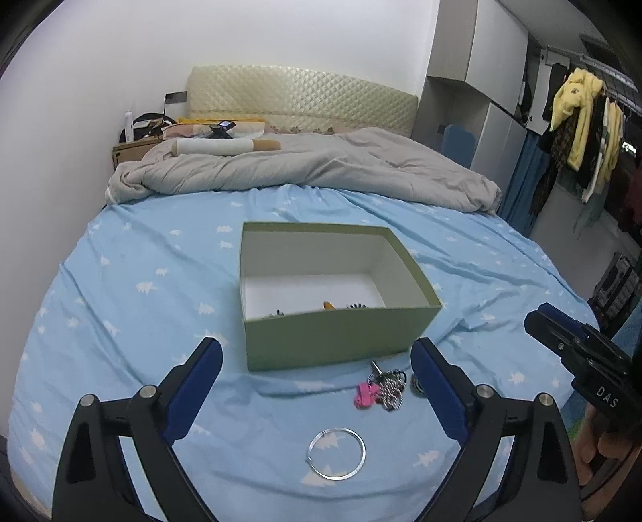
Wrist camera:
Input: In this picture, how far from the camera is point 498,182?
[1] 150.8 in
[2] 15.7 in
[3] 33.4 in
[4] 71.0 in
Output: [4]
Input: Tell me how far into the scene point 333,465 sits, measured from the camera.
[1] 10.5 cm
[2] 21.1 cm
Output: [2]
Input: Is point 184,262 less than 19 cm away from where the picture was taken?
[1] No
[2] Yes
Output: [1]
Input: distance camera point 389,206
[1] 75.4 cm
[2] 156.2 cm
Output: [1]
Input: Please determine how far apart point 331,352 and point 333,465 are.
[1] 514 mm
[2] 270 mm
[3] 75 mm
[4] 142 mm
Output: [4]
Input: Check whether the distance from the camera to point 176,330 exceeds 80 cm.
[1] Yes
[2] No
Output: [2]
